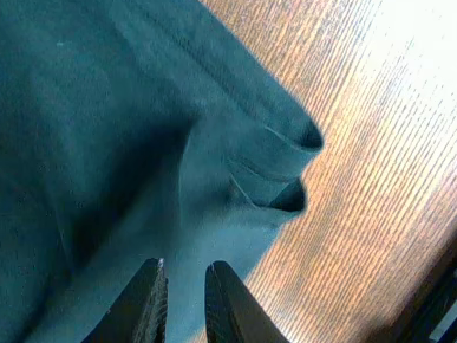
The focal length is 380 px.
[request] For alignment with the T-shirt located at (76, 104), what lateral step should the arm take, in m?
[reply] left 0.069
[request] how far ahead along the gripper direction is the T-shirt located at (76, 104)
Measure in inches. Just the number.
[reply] 6.2
